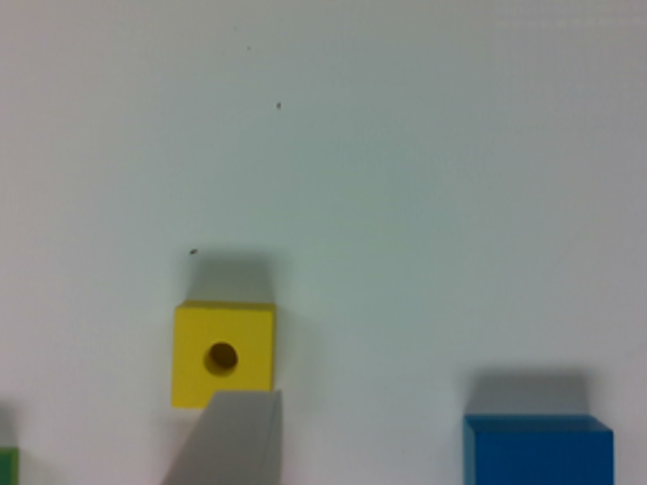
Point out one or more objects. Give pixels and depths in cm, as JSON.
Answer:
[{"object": "blue block", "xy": [538, 459], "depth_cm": 33.4}]

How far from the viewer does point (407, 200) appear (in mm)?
367

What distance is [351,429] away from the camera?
36.8 centimetres

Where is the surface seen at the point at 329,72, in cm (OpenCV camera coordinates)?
(0.3, -9.0, 36.6)

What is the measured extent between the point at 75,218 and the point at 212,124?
0.088 meters

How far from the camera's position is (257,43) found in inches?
14.37

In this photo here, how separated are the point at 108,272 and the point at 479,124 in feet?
0.696

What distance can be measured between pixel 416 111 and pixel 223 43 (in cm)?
10.9

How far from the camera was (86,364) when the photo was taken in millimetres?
367

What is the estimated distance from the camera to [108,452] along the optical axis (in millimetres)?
368

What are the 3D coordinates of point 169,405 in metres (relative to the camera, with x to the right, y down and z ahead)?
(-0.082, 0.086, 0.368)

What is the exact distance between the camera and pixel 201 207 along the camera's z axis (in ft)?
1.202

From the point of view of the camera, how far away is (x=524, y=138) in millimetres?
367

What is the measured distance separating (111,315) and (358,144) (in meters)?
0.160

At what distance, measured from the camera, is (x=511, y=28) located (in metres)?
0.366
